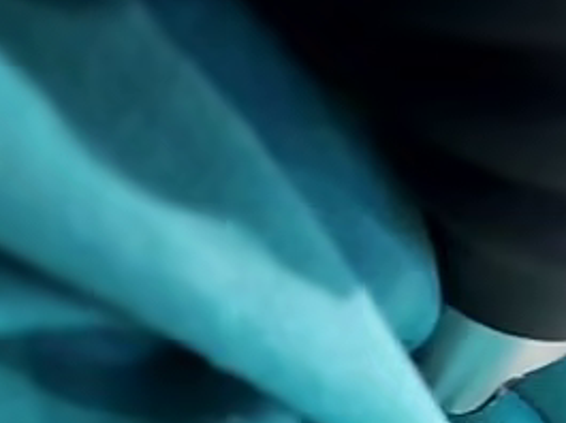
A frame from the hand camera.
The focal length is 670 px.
> I'm checking: the spot at [475, 35] further than 10 centimetres from the camera? Reply YES or NO.
NO
> What's the depth of the spot at [406, 225] in this frame?
7 centimetres
> Guess how far the spot at [515, 359] is from the lens.
8 centimetres
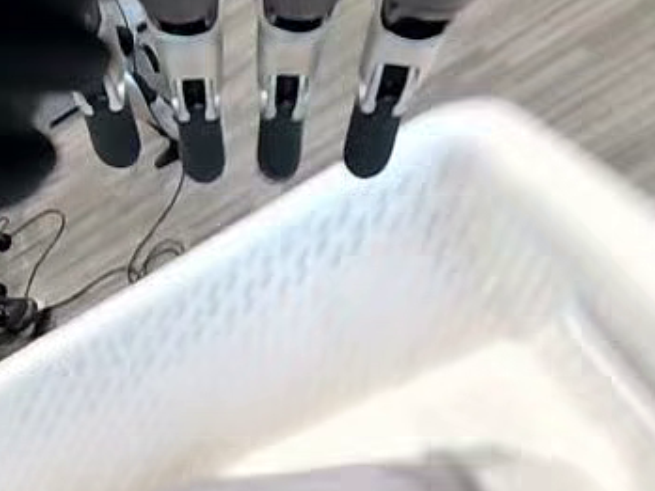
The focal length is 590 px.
> I'm checking: the spot at [652, 309] further than 9.2 centimetres from the camera? Reply YES or NO.
YES
> What's the depth of the spot at [42, 89] in this frame?
6 centimetres
> Guess how far the spot at [544, 31] is from the lens.
103 centimetres
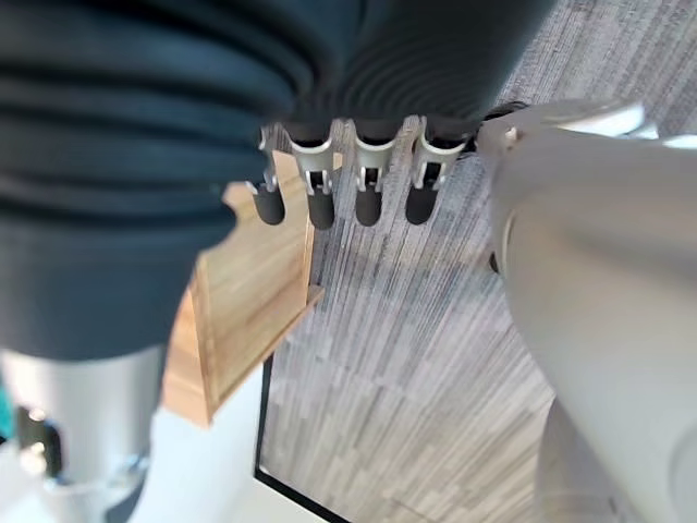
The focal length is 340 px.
> I'm checking: the spot at [554, 352] further than 20 centimetres from the camera? Reply YES or NO.
NO
> What's the depth of the spot at [555, 171] in this frame?
13 centimetres
> Guess how far the spot at [392, 327] is from the lens.
81 centimetres
